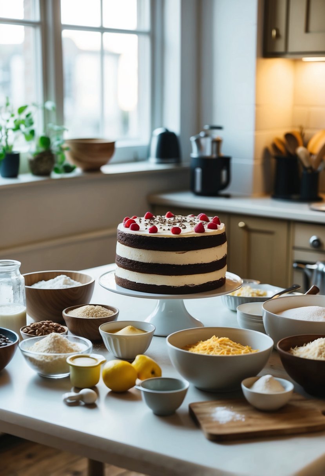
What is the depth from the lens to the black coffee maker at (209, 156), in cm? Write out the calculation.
Edge pixels: (210, 125), (210, 195)
Physical size across the view ≈ 37.3 cm
Size in the image = 195 − 125 = 70 px
Focal length ≈ 600 px
Depth = focal length × physical size ÷ size in the image = 600 × 37.3 ÷ 70 = 319.7 cm
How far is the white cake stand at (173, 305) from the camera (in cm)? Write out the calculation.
Edge pixels: (98, 283), (241, 286)
Physical size across the view ≈ 35.8 cm
Size in the image = √((241 − 98)² + (286 − 283)²) = 143 px
Depth = focal length × physical size ÷ size in the image = 600 × 35.8 ÷ 143 = 150.2 cm
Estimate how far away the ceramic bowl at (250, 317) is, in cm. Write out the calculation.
Edge pixels: (263, 301), (263, 333)
Physical size across the view ≈ 7.7 cm
Size in the image = 333 − 301 = 32 px
Depth = focal length × physical size ÷ size in the image = 600 × 7.7 ÷ 32 = 144.4 cm
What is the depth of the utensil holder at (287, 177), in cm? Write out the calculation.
Edge pixels: (288, 155), (285, 199)
Physical size across the view ≈ 23.2 cm
Size in the image = √((288 − 285)² + (199 − 155)²) = 44 px
Depth = focal length × physical size ÷ size in the image = 600 × 23.2 ÷ 44 = 316.4 cm
